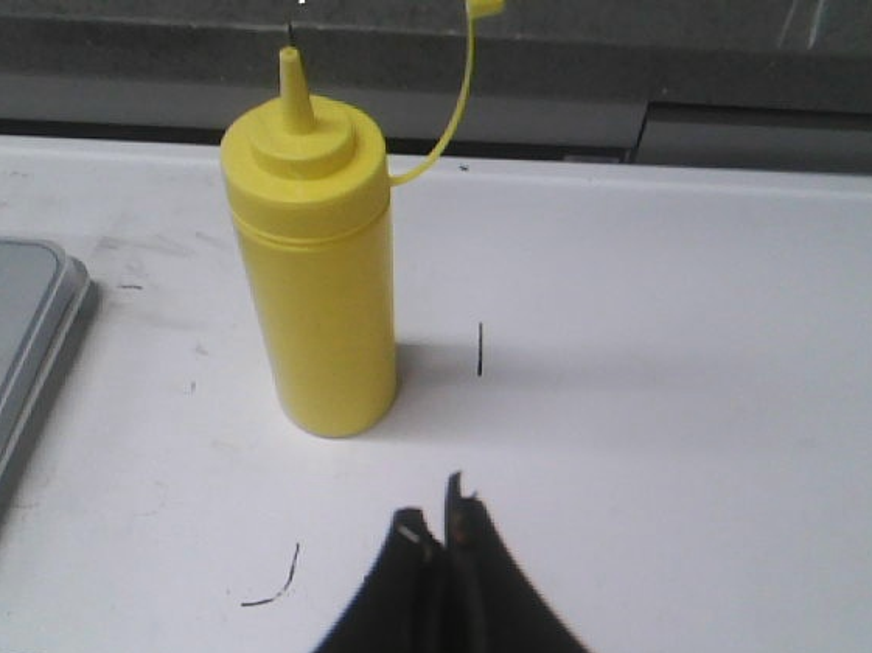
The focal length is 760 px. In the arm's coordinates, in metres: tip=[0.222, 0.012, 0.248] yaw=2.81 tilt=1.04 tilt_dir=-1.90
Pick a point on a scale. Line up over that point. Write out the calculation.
Scale: at (8, 296)
Spot straight below the gripper: below the picture
Error right in the picture ≈ -0.219 m
Error up in the picture ≈ 0.225 m
Picture right, in the arm's axes = (cos(yaw), sin(yaw)) = (cos(2.81), sin(2.81)) = (-0.946, 0.326)
Picture up, in the arm's axes = (-sin(yaw), cos(yaw)) = (-0.326, -0.946)
Move = error right × picture right + error up × picture up = -0.219 × (-0.946, 0.326) + 0.225 × (-0.326, -0.946) = (0.134, -0.284) m
New position = tip + move = (0.222, 0.012) + (0.134, -0.284) = (0.356, -0.272) m
Length of the move = √(0.134² + (-0.284)²) = 0.314 m
Lined up before moving (within 0.02 m)? 0.314 ≥ 0.02, so no
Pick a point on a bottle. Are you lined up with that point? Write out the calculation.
Bottle: at (310, 182)
Spot straight below the gripper: below the picture
Error right in the picture ≈ -0.044 m
Error up in the picture ≈ 0.166 m
Picture right, in the arm's axes = (cos(yaw), sin(yaw)) = (cos(2.81), sin(2.81)) = (-0.946, 0.326)
Picture up, in the arm's axes = (-sin(yaw), cos(yaw)) = (-0.326, -0.946)
Move = error right × picture right + error up × picture up = -0.044 × (-0.946, 0.326) + 0.166 × (-0.326, -0.946) = (-0.012, -0.171) m
New position = tip + move = (0.222, 0.012) + (-0.012, -0.171) = (0.210, -0.159) m
Length of the move = √((-0.012)² + (-0.171)²) = 0.171 m
Lined up (within 0.02 m)? 0.171 ≥ 0.02, so no
